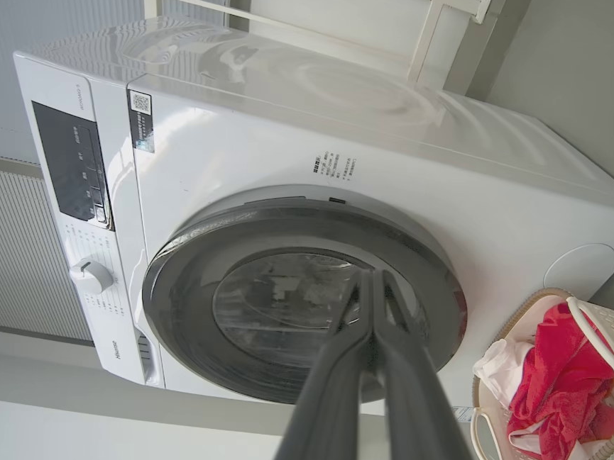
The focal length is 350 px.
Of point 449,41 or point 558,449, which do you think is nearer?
point 558,449

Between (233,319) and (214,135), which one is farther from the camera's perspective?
(233,319)

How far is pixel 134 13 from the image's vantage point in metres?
1.261

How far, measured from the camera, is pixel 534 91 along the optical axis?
808mm

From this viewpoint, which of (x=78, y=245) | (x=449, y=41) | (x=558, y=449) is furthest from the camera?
(x=449, y=41)

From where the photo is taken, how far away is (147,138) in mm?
435

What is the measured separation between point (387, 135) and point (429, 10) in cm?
93.8

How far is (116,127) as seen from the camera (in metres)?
0.438

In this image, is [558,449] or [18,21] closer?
[558,449]

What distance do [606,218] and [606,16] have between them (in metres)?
0.478

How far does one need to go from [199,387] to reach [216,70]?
55.1 cm

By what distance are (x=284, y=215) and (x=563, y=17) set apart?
85.8 centimetres

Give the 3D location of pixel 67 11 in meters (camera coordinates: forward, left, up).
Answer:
(1.291, 0.787, 0.721)

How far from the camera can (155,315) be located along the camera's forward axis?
54.6 centimetres

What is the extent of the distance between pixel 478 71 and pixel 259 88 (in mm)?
882

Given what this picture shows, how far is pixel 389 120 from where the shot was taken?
1.597ft

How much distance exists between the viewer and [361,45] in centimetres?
121.2

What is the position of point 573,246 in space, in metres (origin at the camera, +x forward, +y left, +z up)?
(0.440, -0.375, -0.021)

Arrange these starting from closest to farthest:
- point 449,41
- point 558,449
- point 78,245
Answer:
point 558,449
point 78,245
point 449,41

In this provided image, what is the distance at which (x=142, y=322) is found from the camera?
25.07 inches

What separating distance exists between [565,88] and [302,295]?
70.9 cm

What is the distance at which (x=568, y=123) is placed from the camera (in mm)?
659

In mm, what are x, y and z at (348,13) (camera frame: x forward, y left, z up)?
(1175, -139, 709)
